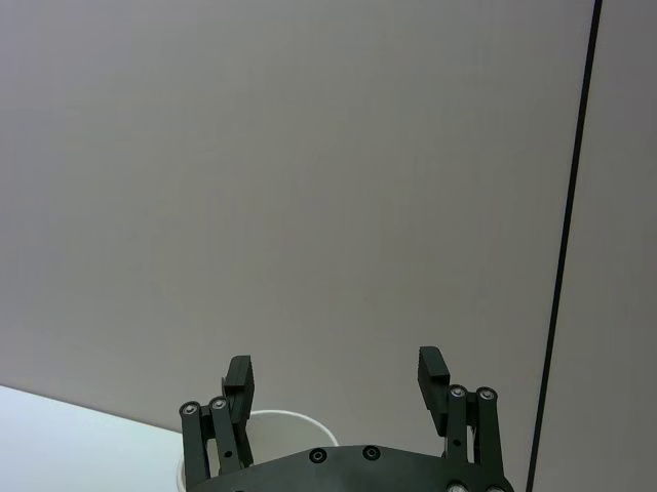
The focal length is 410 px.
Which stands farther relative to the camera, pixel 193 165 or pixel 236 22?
pixel 193 165

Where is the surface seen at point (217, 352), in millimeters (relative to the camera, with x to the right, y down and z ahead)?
(-105, 103, 391)

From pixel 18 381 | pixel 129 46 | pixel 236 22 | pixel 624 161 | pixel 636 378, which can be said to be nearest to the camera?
pixel 624 161

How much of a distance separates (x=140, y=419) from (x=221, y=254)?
0.225 m

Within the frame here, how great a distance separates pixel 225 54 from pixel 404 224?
202mm

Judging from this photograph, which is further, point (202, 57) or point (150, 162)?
point (150, 162)

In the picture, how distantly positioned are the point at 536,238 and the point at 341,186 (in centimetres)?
14.6

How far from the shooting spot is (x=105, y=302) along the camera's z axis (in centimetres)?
42.7

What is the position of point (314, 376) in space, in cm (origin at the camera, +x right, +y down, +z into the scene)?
(-1.0, 11.6, 36.0)

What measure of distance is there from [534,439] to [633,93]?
0.817ft

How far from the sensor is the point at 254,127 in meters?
0.334

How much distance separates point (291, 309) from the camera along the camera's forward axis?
0.355m

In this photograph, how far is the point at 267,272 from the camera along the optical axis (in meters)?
0.356

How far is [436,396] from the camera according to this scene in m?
0.144

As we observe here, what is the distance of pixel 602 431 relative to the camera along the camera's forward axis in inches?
11.34

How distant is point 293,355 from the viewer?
363 mm

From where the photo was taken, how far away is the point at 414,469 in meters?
0.095

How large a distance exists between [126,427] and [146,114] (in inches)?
12.54

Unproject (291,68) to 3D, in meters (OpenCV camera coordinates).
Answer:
(-0.027, -0.139, 0.314)

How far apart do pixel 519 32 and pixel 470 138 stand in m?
0.071

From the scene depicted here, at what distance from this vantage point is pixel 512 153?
0.899 feet

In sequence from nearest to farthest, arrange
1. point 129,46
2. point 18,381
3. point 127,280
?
point 129,46, point 127,280, point 18,381

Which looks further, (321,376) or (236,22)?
(321,376)
